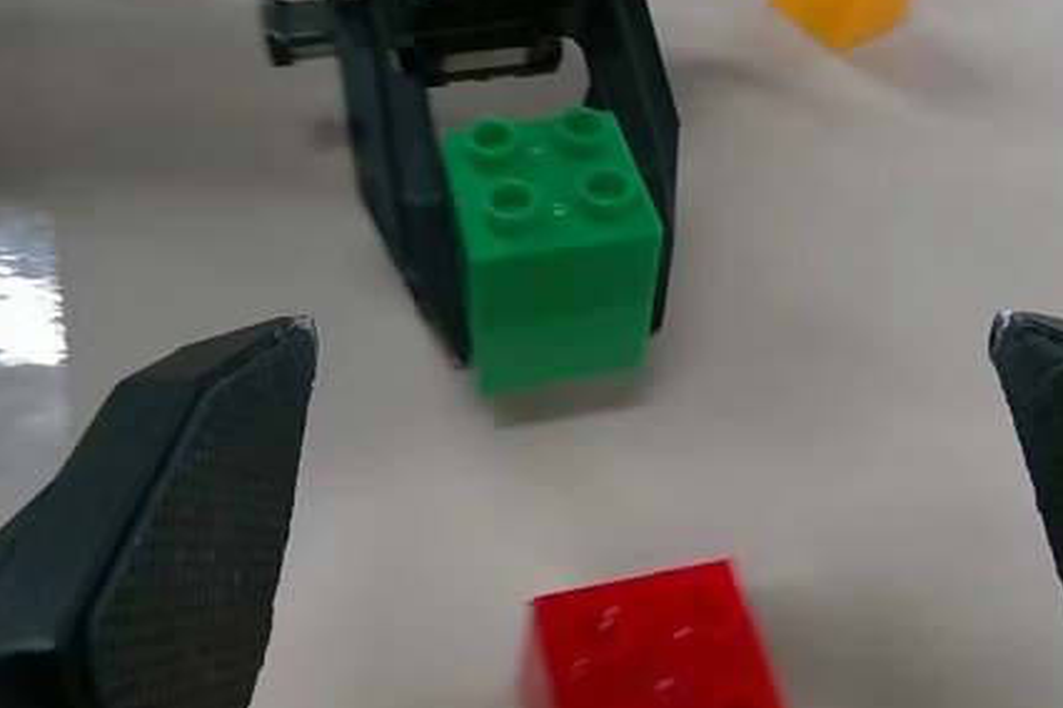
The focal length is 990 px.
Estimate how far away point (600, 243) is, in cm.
16.5
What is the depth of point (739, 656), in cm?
13.9
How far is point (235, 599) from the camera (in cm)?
7.7
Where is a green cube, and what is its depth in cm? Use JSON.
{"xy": [560, 223], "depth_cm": 16.7}
